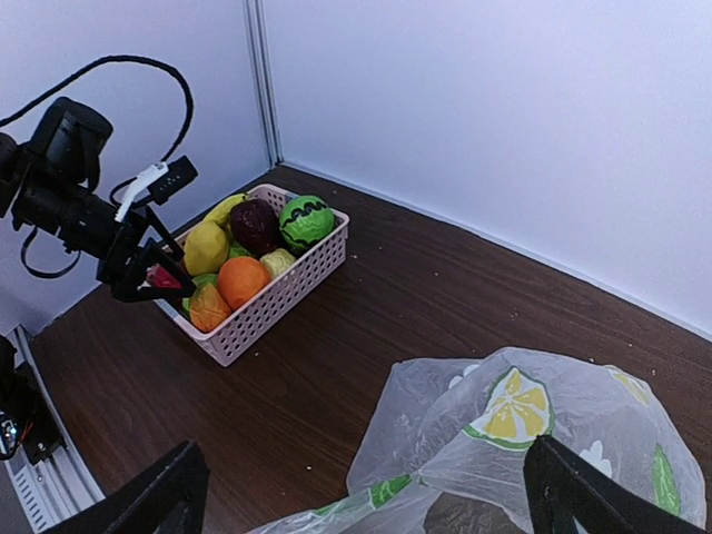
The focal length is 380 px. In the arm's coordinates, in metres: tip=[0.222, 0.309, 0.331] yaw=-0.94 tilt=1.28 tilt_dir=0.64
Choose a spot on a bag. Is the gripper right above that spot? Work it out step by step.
Bag: at (523, 439)
Where the gripper would land: (374, 517)
Error right in the picture ≈ 0.071 m
Error up in the picture ≈ 0.029 m
Picture right, in the arm's axes = (cos(yaw), sin(yaw)) = (cos(-0.94), sin(-0.94)) = (0.590, -0.808)
Picture up, in the arm's axes = (-sin(yaw), cos(yaw)) = (0.808, 0.590)
Move = error right × picture right + error up × picture up = 0.071 × (0.590, -0.808) + 0.029 × (0.808, 0.590) = (0.065, -0.040) m
Goal = tip + move = (0.222, 0.309) + (0.065, -0.040) = (0.287, 0.269) m
Length of the move = √(0.065² + (-0.040)²) = 0.076 m
Lined up (within 0.02 m)? 0.076 ≥ 0.02, so no
